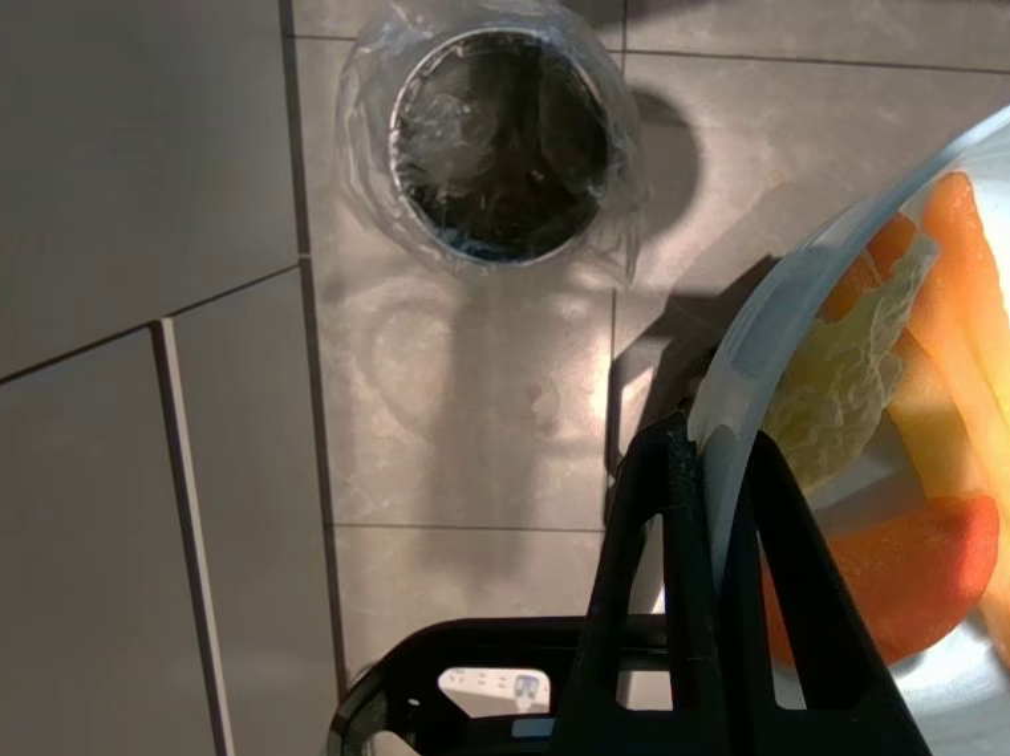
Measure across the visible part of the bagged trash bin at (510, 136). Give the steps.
True size ≈ 25.9 cm
Edge pixels: (336, 130), (638, 142)
Size in pixels = √((638 − 336)² + (142 − 130)²) = 302 px
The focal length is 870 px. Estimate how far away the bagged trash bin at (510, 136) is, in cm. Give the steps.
Depth = focal length × true size ÷ size in pixels = 870 × 25.9 ÷ 302 = 74.6 cm
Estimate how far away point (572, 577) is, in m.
1.204
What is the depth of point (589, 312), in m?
1.071
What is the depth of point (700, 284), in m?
1.064
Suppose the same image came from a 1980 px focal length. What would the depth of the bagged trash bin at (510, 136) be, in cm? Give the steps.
Depth = focal length × true size ÷ size in pixels = 1980 × 25.9 ÷ 302 = 169.8 cm
